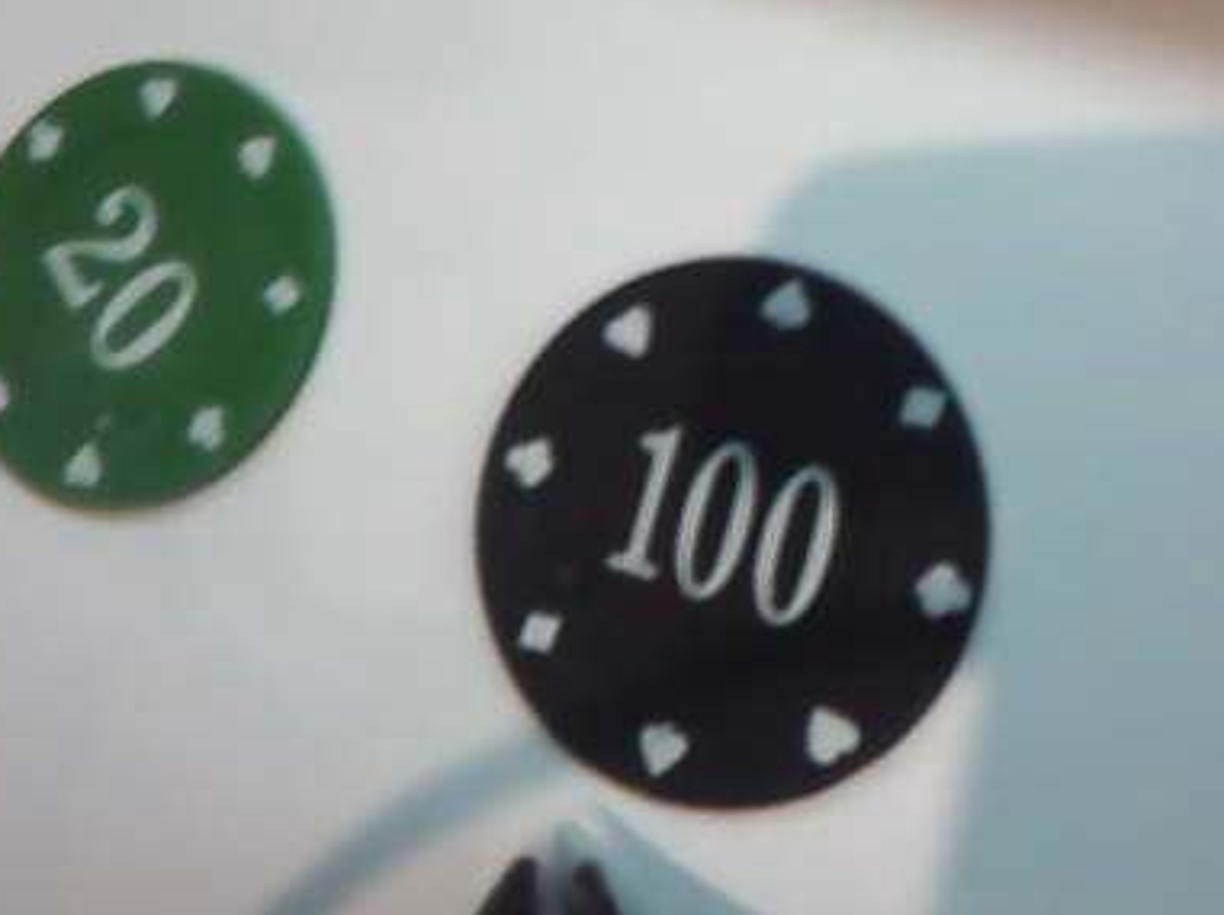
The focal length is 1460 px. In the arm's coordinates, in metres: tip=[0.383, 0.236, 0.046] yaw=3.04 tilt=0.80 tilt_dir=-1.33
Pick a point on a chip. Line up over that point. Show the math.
Chip: at (737, 531)
Spot straight below the gripper: (626, 837)
Error right in the picture ≈ 0.009 m
Error up in the picture ≈ 0.022 m
Picture right, in the arm's axes = (cos(yaw), sin(yaw)) = (cos(3.04), sin(3.04)) = (-0.995, 0.101)
Picture up, in the arm's axes = (-sin(yaw), cos(yaw)) = (-0.101, -0.995)
Move = error right · picture right + error up · picture up = 0.009 · (-0.995, 0.101) + 0.022 · (-0.101, -0.995) = (-0.011, -0.021) m
New position = tip + move = (0.383, 0.236) + (-0.011, -0.021) = (0.372, 0.215) m
Length of the move = √((-0.011)² + (-0.021)²) = 0.024 m
Lined up before the move (within 0.02 m)? 0.024 ≥ 0.02, so no
